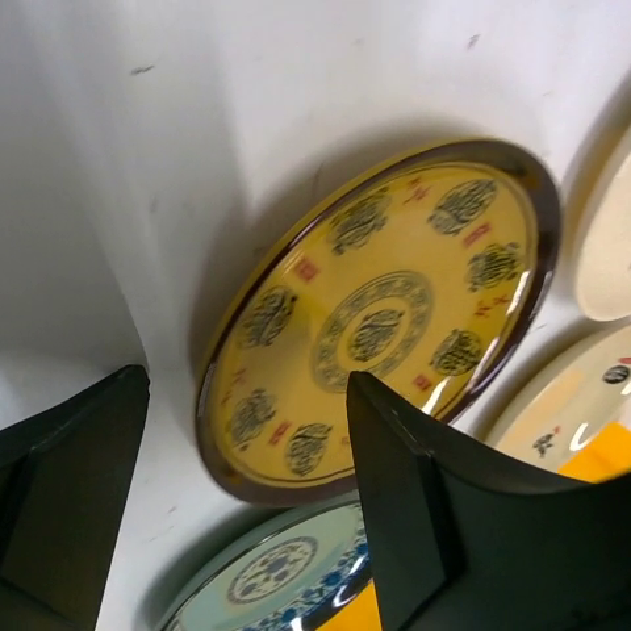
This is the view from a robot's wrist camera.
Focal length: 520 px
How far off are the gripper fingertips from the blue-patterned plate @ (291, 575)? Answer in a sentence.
The distance from the fingertips to the blue-patterned plate @ (291, 575) is 188 millimeters.

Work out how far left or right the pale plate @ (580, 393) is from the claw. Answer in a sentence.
Taken left-right from the claw, the pale plate @ (580, 393) is located 221 millimeters right.

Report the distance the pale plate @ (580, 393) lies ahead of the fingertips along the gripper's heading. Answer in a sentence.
The remaining forward travel before the fingers are even with the pale plate @ (580, 393) is 103 millimeters.

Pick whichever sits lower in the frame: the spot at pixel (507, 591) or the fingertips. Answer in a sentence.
The spot at pixel (507, 591) is lower in the frame.

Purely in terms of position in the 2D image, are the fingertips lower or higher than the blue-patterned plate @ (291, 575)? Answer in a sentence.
The fingertips are higher in the 2D image.

